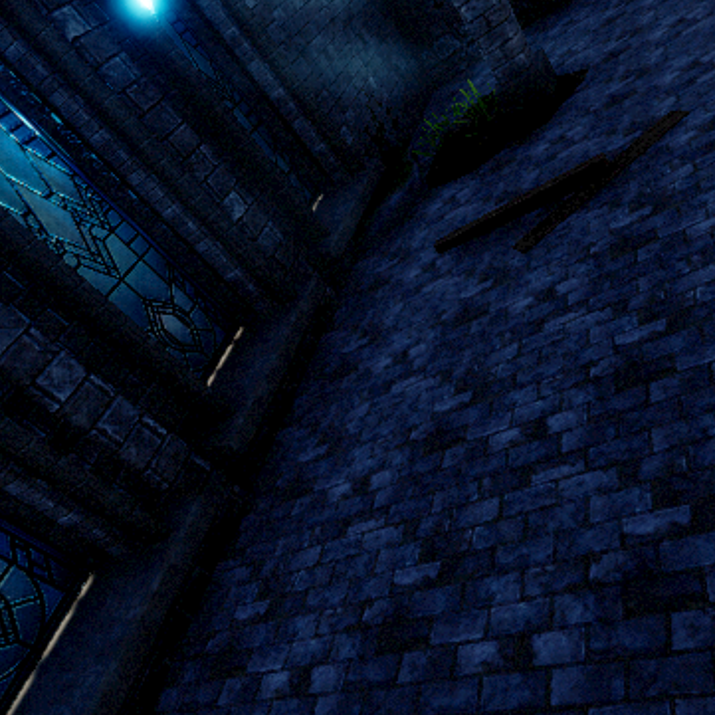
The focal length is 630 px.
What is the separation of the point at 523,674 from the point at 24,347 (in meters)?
4.00

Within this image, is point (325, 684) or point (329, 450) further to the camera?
point (329, 450)

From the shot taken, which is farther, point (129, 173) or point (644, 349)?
point (129, 173)

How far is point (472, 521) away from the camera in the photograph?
375 centimetres

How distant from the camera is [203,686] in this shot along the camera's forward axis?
434cm

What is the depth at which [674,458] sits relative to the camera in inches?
121

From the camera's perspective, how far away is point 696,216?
447 centimetres

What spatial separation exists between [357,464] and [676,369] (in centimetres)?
257

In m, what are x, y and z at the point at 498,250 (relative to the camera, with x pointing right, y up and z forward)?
(1.40, 1.02, 6.19)

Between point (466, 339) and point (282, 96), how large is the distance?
490 centimetres

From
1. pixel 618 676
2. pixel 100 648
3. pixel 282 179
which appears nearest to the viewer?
pixel 618 676

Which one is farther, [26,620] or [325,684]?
[26,620]

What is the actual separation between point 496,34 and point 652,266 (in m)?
4.82

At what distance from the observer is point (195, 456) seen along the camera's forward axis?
556 centimetres

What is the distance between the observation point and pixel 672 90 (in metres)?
6.24

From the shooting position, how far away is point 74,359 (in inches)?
202

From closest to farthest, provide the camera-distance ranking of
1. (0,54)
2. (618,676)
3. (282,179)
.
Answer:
1. (618,676)
2. (0,54)
3. (282,179)

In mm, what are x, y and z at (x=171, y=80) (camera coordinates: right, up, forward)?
(-1798, 2751, 7190)

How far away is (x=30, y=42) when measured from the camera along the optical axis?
595 cm

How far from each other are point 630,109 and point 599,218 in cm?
197

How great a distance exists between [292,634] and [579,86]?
7.28 meters

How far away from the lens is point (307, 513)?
503cm

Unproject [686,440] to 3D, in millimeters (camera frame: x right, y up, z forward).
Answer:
(1747, -440, 3106)
